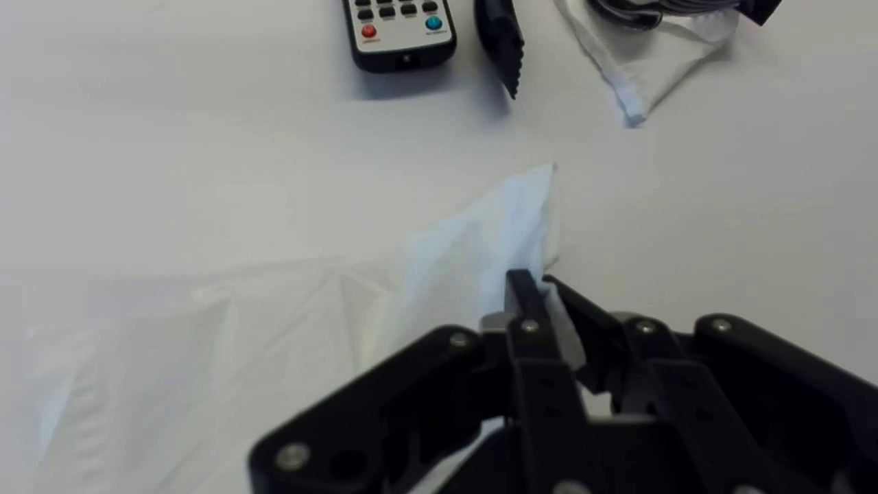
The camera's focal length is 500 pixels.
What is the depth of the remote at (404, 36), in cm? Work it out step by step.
Real size: about 5.2 cm
Opposite edges: (349, 36), (455, 36)
Size in pixels = 455 - 349 = 106 px
Depth = focal length * real size / size in pixels = 500 * 5.2 / 106 = 24.5 cm
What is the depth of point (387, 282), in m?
0.22
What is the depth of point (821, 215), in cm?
24.2
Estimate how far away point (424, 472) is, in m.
0.11
